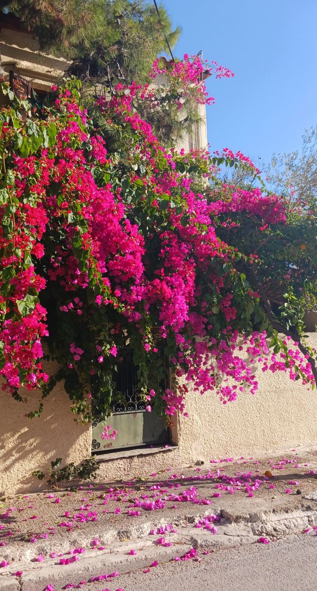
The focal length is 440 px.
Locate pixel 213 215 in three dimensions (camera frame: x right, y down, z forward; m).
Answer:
(0.73, -1.06, 5.86)

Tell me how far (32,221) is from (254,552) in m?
3.18

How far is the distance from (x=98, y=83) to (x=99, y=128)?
1.75 meters

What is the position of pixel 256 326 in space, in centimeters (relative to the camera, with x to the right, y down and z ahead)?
(148, 46, 663)

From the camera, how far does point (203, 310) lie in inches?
210

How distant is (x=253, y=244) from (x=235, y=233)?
28cm

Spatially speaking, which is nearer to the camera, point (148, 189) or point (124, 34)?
point (148, 189)

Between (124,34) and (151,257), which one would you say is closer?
(151,257)

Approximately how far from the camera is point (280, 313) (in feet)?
20.2

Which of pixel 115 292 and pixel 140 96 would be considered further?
pixel 140 96

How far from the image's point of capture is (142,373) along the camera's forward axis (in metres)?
4.80

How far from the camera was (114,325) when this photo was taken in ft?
15.9

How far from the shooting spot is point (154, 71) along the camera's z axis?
8.07 metres

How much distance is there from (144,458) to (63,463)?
108 centimetres

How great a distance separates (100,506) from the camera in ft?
14.3

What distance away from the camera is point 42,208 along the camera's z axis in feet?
12.1

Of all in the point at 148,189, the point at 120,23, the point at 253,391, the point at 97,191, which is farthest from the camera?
the point at 120,23

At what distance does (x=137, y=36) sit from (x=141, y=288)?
5.65 metres

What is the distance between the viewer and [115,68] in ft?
25.9

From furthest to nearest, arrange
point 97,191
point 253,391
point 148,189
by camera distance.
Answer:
point 253,391 > point 148,189 > point 97,191

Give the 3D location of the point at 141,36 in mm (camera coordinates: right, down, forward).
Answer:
(-294, -4594, 7797)

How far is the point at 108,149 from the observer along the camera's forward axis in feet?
23.0

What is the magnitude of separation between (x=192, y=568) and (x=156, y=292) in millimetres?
2390
